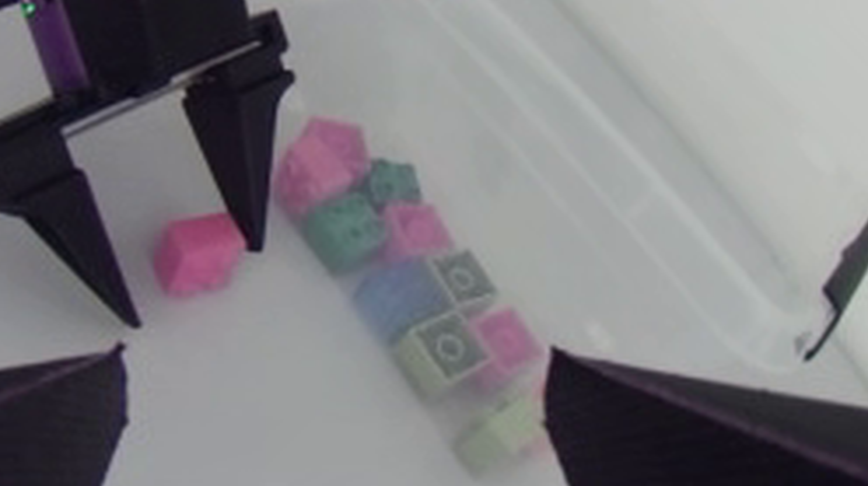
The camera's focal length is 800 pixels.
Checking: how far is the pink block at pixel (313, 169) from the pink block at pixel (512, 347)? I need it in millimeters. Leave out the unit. 140
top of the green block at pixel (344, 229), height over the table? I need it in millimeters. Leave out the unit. 26
